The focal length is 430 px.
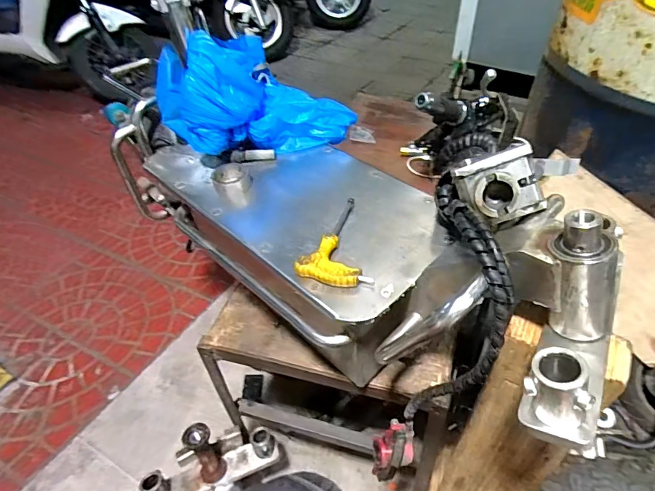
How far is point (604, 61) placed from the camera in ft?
2.555

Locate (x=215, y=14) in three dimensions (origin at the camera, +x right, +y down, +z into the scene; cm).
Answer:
(-52.9, -110.4, 212.1)

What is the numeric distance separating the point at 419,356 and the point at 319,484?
0.232 m

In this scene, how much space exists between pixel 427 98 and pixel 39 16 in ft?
6.601

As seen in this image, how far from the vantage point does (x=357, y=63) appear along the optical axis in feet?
7.531

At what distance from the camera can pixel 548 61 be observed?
0.933 meters

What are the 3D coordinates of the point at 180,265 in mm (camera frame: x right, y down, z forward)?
(-417, 58, 1280)

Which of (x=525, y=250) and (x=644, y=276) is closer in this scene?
(x=525, y=250)

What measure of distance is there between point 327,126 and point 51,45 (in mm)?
1991

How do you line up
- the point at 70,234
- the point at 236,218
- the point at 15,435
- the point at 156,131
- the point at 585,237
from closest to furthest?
the point at 585,237
the point at 236,218
the point at 156,131
the point at 15,435
the point at 70,234

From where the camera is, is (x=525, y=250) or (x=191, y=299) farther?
(x=191, y=299)

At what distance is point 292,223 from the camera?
0.548 m

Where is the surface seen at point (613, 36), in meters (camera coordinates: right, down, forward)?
(0.530, -0.388, 0.750)

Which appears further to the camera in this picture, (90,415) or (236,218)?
(90,415)

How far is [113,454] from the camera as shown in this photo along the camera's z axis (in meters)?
0.884

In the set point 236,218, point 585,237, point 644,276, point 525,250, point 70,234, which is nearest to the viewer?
point 585,237

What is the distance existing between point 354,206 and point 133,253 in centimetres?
97.2

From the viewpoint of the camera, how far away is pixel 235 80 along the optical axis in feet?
1.885

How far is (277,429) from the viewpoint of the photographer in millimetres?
883

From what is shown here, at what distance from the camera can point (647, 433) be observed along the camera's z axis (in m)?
0.792

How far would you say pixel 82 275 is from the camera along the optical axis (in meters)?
1.308

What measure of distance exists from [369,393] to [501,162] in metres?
0.350
